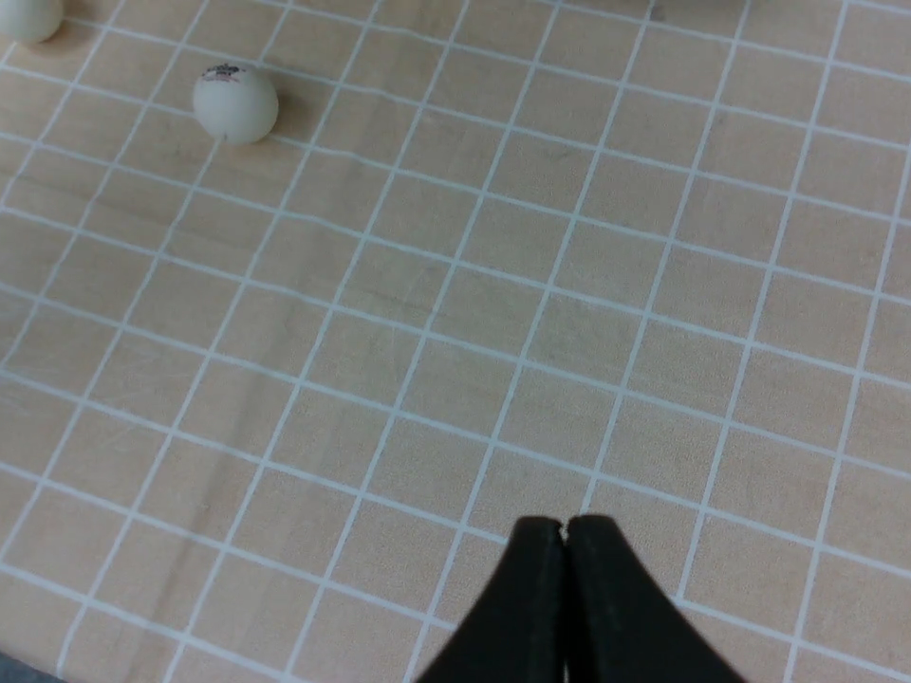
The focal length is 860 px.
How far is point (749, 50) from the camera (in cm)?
44.1
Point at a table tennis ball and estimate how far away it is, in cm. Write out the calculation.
Pixel: (235, 102)
Edge pixels: (193, 103), (277, 103)
Size in the image = 277 - 193 = 84 px
True size ≈ 3.9 cm
Depth = focal length * true size / size in the image = 860 * 3.9 / 84 = 39.9 cm
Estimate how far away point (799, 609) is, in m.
0.352
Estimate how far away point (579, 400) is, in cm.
38.8
